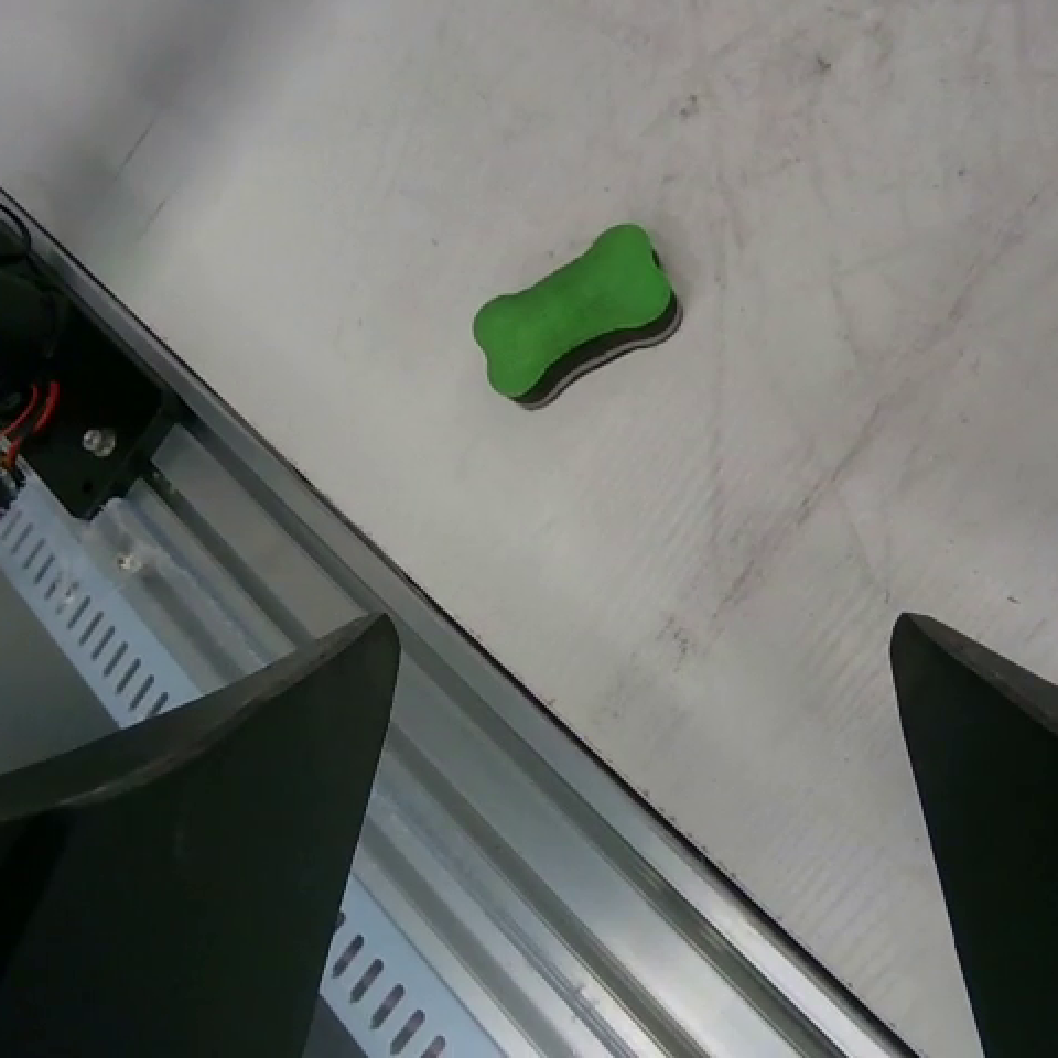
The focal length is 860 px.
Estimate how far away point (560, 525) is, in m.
0.303
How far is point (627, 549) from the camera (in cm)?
29.2
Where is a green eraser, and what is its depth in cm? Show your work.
Pixel: (609, 303)
Opposite edges: (488, 365), (662, 270)
Span in the image = sqrt((662 - 488)**2 + (365 - 270)**2) = 198 px
Real span ~ 6.9 cm
Depth = focal length * real span / span in the image = 860 * 6.9 / 198 = 30.0 cm
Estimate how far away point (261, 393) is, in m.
0.363
